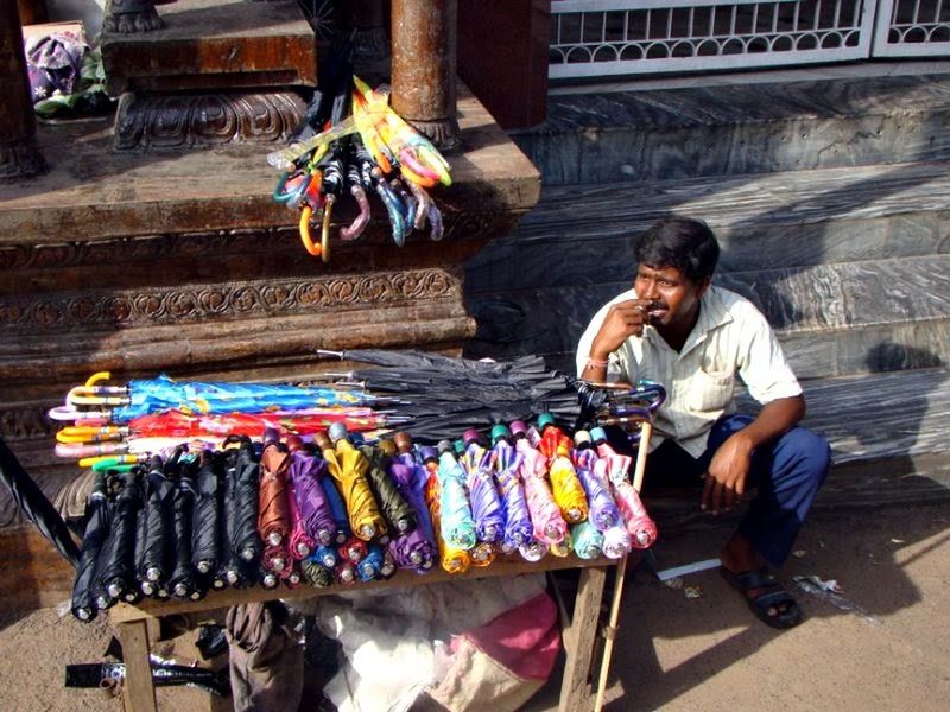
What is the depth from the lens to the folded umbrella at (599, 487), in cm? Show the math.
Edge pixels: (580, 430), (608, 529)
Real span parallel to the image plane ≈ 26.2 cm
Apparent span = √((608 - 580)² + (529 - 430)²) = 103 px
Focal length ≈ 1070 px
Distance from the camera = focal length × real span / apparent span = 1070 × 26.2 / 103 = 272.2 cm
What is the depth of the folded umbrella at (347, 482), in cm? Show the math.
Edge pixels: (332, 423), (377, 538)
Real span parallel to the image plane ≈ 30.1 cm
Apparent span = √((377 - 332)² + (538 - 423)²) = 123 px
Distance from the camera = focal length × real span / apparent span = 1070 × 30.1 / 123 = 261.8 cm
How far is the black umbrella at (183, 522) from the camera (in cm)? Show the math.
Edge pixels: (182, 463), (182, 598)
Real span parallel to the image plane ≈ 32.1 cm
Apparent span = 598 - 463 = 135 px
Distance from the camera = focal length × real span / apparent span = 1070 × 32.1 / 135 = 254.4 cm
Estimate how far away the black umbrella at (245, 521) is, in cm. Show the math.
Edge pixels: (250, 442), (244, 583)
Real span parallel to the image plane ≈ 33.5 cm
Apparent span = √((250 - 244)² + (583 - 442)²) = 141 px
Distance from the camera = focal length × real span / apparent span = 1070 × 33.5 / 141 = 254.2 cm
